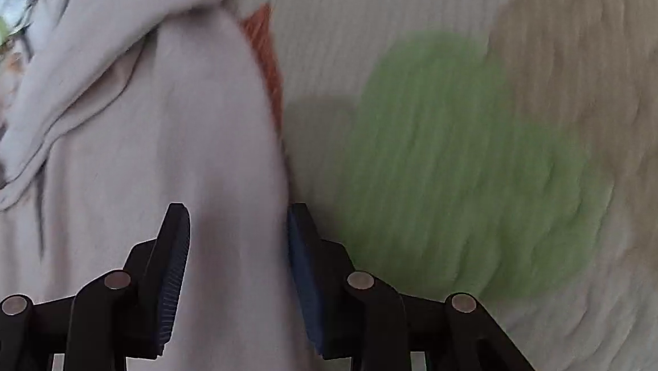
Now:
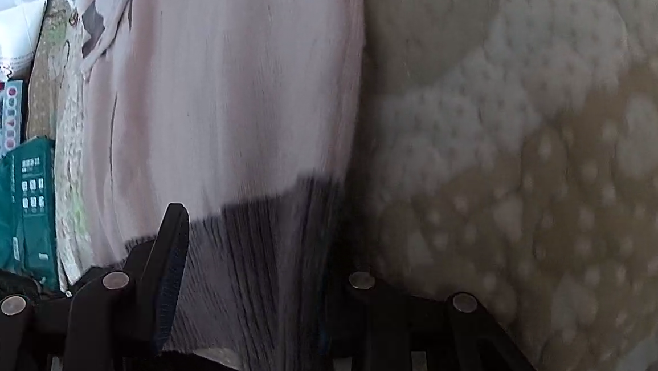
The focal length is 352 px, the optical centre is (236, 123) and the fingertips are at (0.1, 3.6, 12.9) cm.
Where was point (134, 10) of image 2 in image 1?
[46, 213]
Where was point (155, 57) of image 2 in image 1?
[69, 280]
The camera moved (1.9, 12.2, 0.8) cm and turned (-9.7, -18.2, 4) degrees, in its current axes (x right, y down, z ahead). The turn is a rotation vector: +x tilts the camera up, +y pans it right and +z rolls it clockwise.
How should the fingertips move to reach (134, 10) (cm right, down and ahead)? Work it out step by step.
Same point in image 1: (46, 213)
Lens distortion: too large to triangulate
Estimated depth: about 25.9 cm
Right of the camera: about -8.0 cm
Down from the camera: about -8.9 cm
Offset = (right, down, depth) - fingertips = (-8.0, -8.9, 25.9) - (0.1, 3.6, 12.9) = (-8.1, -12.5, 13.0) cm
Between the fingers? no
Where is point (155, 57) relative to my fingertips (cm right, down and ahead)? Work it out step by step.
Same point in image 1: (69, 280)
Lens distortion: too large to triangulate
Estimated depth: about 23.0 cm
Right of the camera = (x - centre x) * depth / focal length = (155 - 236) * 23.0 / 352 = -5.3 cm
Down from the camera = (y - centre y) * depth / focal length = (57 - 123) * 23.0 / 352 = -4.3 cm
Offset = (right, down, depth) - fingertips = (-5.3, -4.3, 23.0) - (0.1, 3.6, 12.9) = (-5.4, -7.9, 10.1) cm
Between the fingers? no
